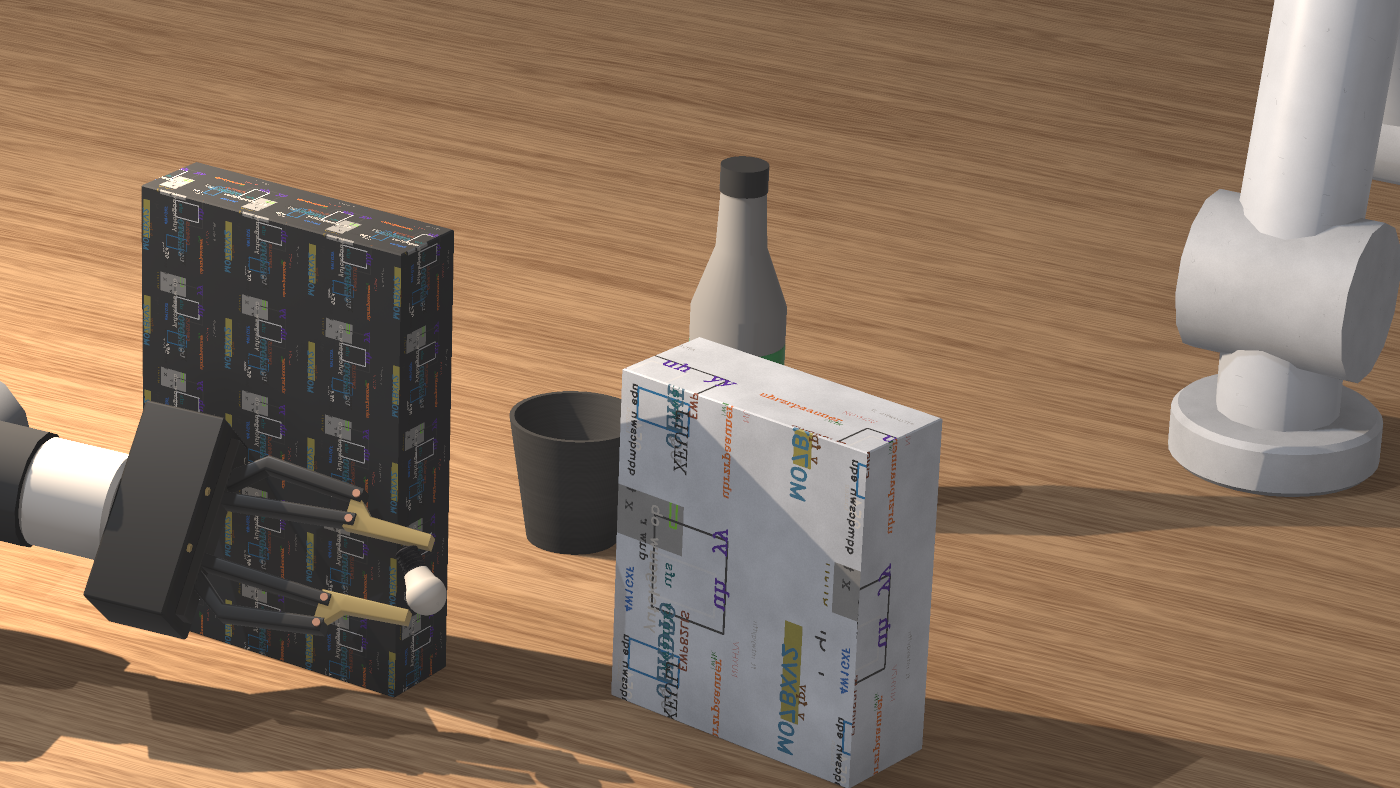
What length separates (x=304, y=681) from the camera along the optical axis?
2.736 metres

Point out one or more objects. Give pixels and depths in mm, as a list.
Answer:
- bulb (420, 583): 2640 mm
- box (313, 391): 2681 mm

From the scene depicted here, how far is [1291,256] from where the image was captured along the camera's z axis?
300.4 cm

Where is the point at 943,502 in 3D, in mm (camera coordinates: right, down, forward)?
(155, 69, 3011)

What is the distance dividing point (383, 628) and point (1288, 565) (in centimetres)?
59.5

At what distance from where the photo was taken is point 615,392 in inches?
124.44

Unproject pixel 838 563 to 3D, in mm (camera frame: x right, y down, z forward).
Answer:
(76, 93, 2593)

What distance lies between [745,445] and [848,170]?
1.000 m

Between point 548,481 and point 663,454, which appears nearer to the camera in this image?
point 663,454

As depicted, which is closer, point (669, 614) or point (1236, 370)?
point (669, 614)

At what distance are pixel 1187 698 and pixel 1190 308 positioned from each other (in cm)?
36.3

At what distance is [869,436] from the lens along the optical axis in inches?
101.51

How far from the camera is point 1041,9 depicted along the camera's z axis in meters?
3.981

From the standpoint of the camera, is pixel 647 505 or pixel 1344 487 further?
pixel 1344 487

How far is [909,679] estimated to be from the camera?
2.653m

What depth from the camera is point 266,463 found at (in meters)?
2.680

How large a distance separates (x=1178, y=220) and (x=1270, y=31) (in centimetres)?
49.6

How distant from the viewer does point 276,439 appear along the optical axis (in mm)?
2708
